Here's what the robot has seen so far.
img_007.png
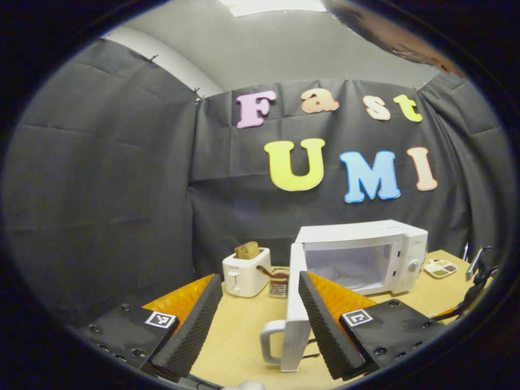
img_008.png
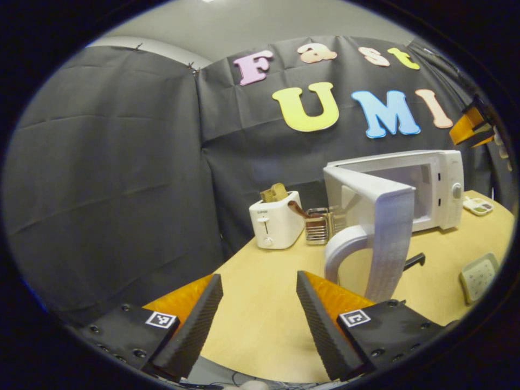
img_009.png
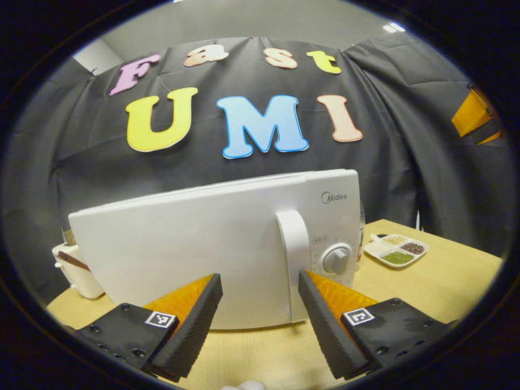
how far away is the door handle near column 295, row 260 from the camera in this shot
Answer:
14.9 centimetres
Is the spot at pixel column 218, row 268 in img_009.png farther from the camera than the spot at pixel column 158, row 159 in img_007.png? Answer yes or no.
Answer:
no
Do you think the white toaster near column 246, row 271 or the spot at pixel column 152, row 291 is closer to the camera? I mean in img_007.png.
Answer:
the white toaster near column 246, row 271
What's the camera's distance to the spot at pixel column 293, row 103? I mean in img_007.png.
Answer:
106.3 centimetres
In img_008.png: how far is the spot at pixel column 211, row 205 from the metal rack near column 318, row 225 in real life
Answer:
64.3 centimetres
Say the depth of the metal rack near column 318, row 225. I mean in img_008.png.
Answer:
52.9 centimetres
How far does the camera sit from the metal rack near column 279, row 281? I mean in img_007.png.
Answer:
55.6 centimetres
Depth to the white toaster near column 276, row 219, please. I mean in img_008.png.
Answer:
54.0 centimetres
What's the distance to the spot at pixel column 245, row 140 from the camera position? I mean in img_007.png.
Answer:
106.3 centimetres
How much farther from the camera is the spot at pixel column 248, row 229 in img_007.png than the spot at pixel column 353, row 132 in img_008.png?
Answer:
21.5 centimetres
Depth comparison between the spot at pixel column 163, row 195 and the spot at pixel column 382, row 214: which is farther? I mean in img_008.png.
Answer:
the spot at pixel column 163, row 195
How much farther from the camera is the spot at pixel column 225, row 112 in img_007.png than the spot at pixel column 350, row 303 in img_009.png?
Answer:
105.4 centimetres
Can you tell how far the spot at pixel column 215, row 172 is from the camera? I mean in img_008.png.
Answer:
98.4 centimetres
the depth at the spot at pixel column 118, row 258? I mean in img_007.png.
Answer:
54.3 centimetres
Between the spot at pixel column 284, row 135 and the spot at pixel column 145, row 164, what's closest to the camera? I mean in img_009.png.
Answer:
the spot at pixel column 145, row 164
